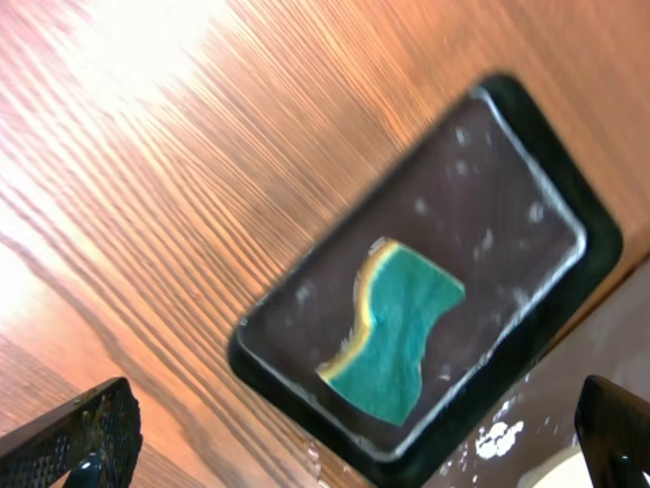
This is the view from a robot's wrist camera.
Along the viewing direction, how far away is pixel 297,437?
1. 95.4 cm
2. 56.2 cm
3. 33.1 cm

3

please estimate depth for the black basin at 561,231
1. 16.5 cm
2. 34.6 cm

2

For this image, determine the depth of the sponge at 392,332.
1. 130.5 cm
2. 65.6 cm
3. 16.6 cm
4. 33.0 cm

4

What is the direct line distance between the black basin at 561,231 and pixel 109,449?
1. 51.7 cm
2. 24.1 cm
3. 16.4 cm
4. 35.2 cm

4

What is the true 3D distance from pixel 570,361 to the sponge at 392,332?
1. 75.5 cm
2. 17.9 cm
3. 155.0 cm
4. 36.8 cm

2

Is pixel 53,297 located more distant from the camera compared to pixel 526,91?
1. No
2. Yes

1

